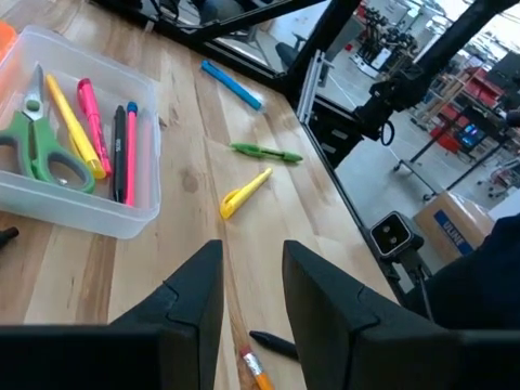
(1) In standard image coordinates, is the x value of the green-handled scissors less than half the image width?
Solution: Yes.
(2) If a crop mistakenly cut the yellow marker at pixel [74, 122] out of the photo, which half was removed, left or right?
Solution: Left.
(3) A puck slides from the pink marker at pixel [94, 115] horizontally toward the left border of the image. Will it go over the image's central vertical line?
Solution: No.
